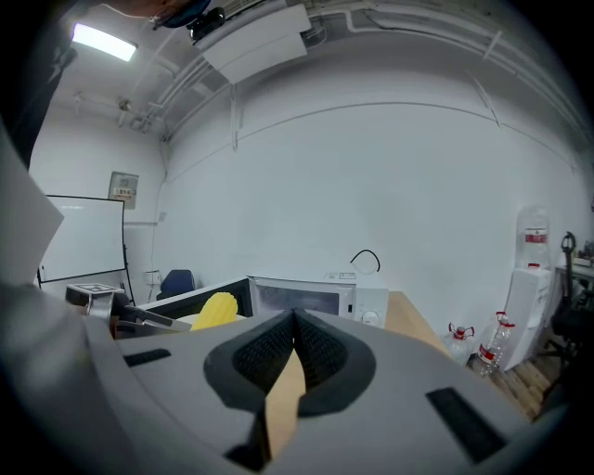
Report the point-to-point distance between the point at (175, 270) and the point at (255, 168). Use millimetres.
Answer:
1306
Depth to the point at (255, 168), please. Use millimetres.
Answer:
1010
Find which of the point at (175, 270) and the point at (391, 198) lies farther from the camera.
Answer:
point at (175, 270)
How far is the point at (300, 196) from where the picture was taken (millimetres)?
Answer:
897
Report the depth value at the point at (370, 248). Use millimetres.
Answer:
767
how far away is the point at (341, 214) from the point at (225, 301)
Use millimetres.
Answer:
775
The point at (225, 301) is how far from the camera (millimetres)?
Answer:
174
